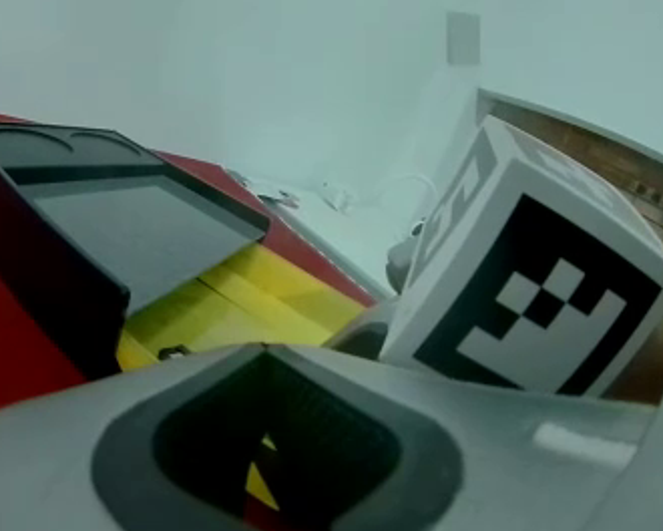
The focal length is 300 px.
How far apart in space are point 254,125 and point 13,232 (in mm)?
683

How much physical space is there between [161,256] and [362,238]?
579 millimetres

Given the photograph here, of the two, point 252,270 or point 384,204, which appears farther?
point 384,204

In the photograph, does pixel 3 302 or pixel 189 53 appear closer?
pixel 3 302

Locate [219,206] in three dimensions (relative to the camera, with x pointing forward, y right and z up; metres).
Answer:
(0.319, -0.124, 0.064)

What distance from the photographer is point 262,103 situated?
69.1cm

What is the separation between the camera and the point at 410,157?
1.290 metres

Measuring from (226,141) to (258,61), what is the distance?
22.3cm

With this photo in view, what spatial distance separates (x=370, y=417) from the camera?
7.8cm

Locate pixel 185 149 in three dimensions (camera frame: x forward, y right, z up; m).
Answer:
(0.623, -0.343, 0.269)

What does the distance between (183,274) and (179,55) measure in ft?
1.833

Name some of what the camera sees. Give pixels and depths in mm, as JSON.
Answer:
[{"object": "box", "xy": [219, 310], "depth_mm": 273}]

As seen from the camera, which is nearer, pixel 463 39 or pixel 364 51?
pixel 364 51

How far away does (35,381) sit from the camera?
0.128 m

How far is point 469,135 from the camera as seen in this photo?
1.312m

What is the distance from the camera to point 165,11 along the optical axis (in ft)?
1.317

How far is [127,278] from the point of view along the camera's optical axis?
17.2 centimetres

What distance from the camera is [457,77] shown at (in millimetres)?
1143
